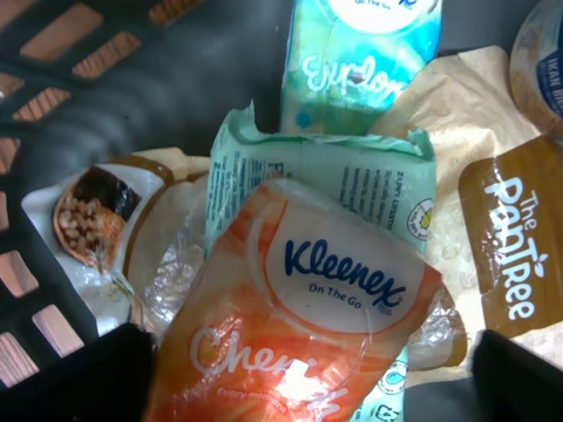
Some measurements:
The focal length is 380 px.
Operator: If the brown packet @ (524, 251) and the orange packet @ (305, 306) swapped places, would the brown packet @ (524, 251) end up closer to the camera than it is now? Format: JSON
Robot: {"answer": "yes"}
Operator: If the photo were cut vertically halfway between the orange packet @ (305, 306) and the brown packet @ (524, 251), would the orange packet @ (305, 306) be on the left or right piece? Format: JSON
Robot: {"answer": "left"}
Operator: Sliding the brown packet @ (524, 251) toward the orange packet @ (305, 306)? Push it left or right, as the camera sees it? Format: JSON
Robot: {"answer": "left"}
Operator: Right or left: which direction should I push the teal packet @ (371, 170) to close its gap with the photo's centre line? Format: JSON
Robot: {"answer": "left"}
